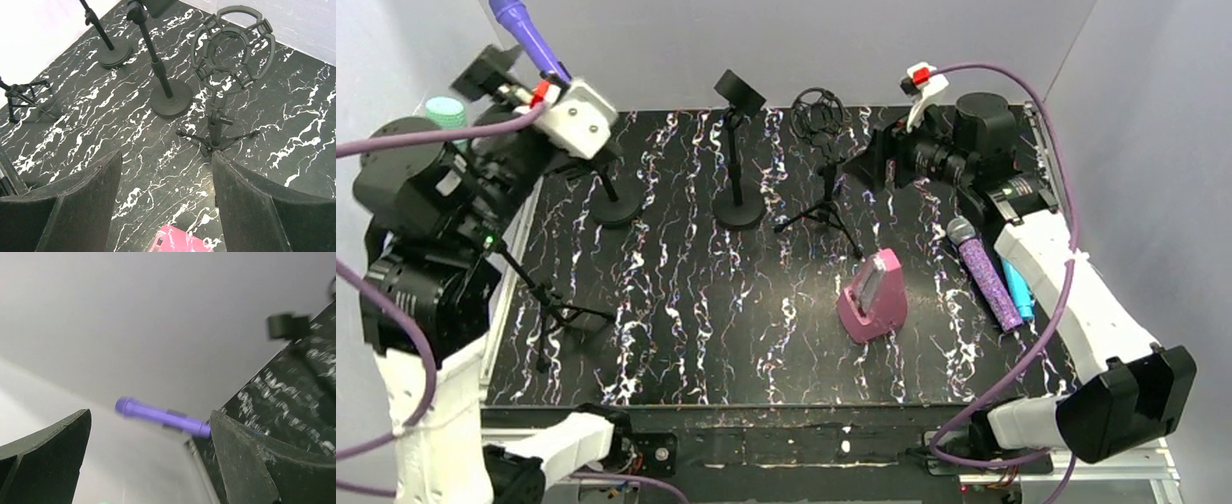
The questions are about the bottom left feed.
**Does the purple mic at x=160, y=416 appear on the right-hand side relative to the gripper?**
Yep.

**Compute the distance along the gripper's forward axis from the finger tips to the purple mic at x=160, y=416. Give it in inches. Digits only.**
7.4

